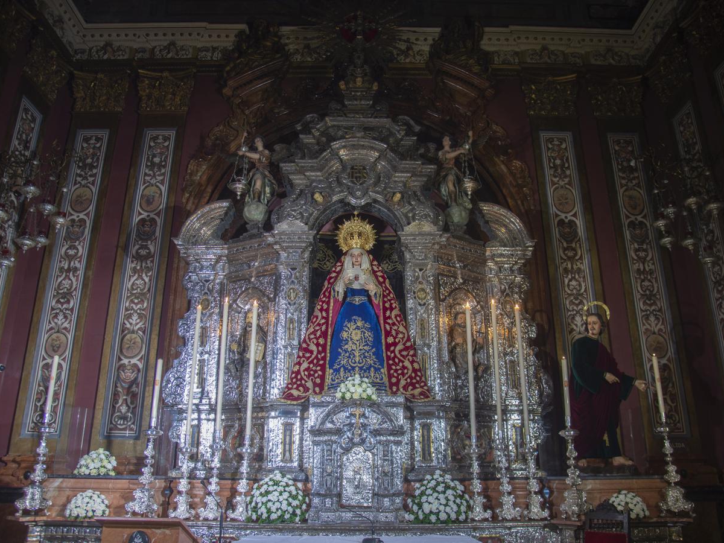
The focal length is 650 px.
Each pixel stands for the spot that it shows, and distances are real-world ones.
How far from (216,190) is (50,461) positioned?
5.05 metres

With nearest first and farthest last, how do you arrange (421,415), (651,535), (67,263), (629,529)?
1. (629,529)
2. (651,535)
3. (421,415)
4. (67,263)

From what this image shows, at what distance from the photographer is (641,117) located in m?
11.6

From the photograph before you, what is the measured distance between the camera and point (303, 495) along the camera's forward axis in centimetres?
769

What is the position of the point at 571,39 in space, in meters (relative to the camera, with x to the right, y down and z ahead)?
(3.92, -4.35, 12.06)

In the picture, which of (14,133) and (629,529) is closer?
(629,529)

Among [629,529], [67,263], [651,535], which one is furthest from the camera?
[67,263]

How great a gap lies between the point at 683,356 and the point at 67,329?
31.4 feet

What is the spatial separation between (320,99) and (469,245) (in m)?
4.24

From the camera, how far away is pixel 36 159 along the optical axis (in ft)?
31.3

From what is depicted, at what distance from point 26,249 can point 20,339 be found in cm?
138

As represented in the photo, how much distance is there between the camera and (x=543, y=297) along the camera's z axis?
1047 cm

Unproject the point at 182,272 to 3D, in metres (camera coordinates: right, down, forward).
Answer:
(-2.94, 0.01, 10.63)

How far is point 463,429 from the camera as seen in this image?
9.03m

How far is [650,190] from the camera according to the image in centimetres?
1101

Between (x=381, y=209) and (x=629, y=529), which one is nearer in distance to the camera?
(x=629, y=529)

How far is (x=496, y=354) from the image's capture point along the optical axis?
776 cm

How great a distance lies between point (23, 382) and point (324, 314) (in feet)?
15.2

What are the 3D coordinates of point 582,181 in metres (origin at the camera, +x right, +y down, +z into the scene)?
(3.82, -1.55, 11.14)

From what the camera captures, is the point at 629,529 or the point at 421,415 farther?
the point at 421,415

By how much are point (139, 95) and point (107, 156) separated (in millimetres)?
1352

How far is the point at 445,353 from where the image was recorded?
30.1 ft

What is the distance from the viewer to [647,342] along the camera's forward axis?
10.0 meters
